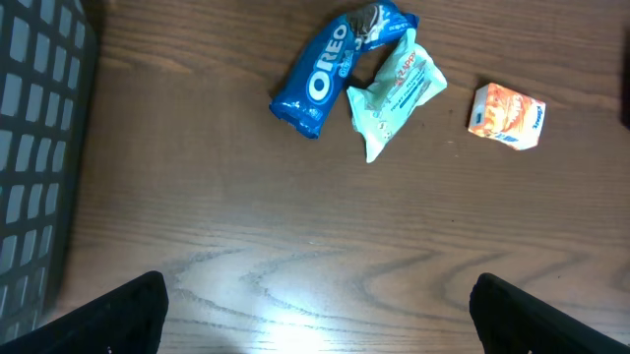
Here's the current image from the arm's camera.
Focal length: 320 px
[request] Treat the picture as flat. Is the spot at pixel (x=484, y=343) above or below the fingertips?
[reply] below
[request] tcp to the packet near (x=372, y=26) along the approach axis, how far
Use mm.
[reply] roughly 278 millimetres
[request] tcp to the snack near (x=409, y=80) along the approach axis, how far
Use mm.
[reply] roughly 253 millimetres
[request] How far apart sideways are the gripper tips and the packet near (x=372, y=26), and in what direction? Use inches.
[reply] 2.1 inches right
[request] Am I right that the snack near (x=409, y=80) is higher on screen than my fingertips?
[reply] yes
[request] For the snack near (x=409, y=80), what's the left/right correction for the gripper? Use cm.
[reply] 9.1 centimetres right
